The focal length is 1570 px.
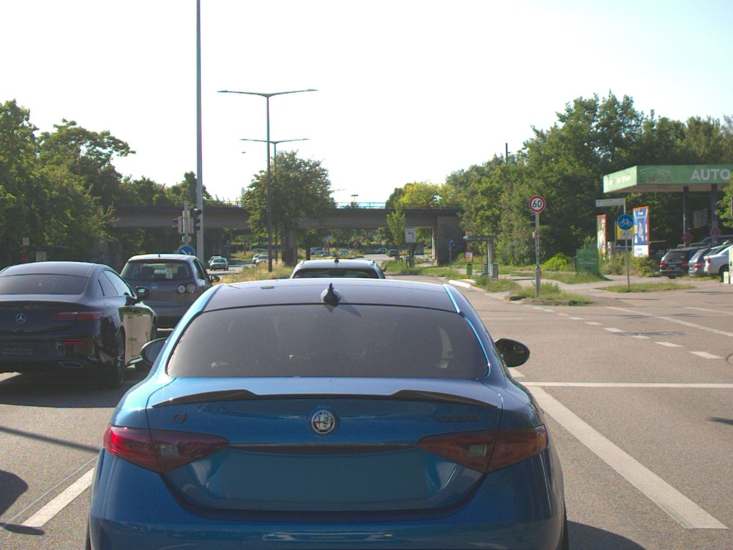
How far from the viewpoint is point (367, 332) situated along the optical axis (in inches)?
232

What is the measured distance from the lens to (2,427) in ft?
45.8

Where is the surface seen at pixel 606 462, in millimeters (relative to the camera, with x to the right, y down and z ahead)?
(1813, 1407, 11852)

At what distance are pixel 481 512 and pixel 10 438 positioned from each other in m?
8.77

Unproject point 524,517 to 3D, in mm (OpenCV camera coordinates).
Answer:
(541, 825, 5373)

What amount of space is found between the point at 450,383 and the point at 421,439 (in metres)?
0.49

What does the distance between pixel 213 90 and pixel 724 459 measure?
48530 millimetres

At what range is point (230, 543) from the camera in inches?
209

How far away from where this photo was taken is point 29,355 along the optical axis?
55.0 feet

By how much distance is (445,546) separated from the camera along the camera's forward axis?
17.2 ft

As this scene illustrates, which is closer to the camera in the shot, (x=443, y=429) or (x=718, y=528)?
(x=443, y=429)

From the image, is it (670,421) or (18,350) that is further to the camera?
(18,350)

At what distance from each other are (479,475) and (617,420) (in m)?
9.75

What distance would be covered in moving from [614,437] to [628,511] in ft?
13.0

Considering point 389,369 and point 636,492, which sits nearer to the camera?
point 389,369

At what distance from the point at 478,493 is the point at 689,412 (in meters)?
10.8

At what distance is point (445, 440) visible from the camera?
5321mm

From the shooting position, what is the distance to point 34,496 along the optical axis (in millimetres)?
9974

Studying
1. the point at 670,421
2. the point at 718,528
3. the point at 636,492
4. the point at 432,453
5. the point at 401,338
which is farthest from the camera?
the point at 670,421

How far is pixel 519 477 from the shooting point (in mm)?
5533

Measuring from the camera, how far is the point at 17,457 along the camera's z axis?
11.8 meters

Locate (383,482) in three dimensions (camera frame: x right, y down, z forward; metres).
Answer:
(0.06, 0.70, 5.34)

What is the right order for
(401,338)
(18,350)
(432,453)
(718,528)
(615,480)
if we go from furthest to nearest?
(18,350) > (615,480) > (718,528) > (401,338) > (432,453)
